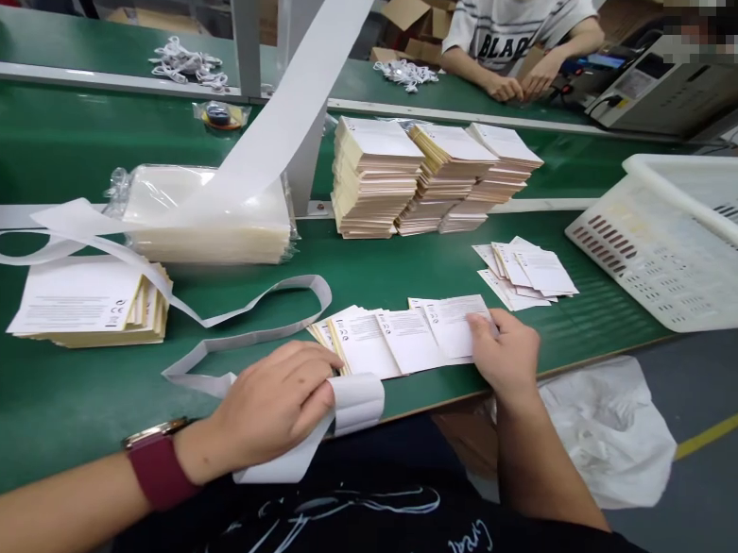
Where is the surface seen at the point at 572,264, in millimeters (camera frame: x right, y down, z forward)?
(349, -25, 543)

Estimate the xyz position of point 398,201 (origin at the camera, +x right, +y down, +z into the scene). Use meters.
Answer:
(0.035, -0.120, 0.374)

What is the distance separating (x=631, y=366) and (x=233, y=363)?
0.86 metres

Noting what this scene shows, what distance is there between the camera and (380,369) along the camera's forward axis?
28.7 centimetres

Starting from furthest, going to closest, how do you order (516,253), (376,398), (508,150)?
(516,253) → (508,150) → (376,398)

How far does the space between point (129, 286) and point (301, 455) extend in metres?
0.23

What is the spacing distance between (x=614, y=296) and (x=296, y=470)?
570mm

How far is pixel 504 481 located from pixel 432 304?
266 millimetres

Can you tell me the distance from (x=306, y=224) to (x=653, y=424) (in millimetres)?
929

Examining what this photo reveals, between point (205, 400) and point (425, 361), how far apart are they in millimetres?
217

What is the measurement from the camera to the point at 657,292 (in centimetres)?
46.9

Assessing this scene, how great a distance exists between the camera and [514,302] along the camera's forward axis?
1.402ft

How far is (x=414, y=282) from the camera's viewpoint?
0.40 m

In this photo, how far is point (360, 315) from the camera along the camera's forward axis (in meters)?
0.33

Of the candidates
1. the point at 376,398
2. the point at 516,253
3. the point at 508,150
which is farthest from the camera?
the point at 516,253

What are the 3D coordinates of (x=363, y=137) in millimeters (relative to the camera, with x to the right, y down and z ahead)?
(-7, -187, 317)

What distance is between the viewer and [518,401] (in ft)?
0.95

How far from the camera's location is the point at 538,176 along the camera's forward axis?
4.141 feet

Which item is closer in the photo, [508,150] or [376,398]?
[376,398]

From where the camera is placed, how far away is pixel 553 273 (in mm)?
472

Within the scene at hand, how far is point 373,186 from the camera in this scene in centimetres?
33.2
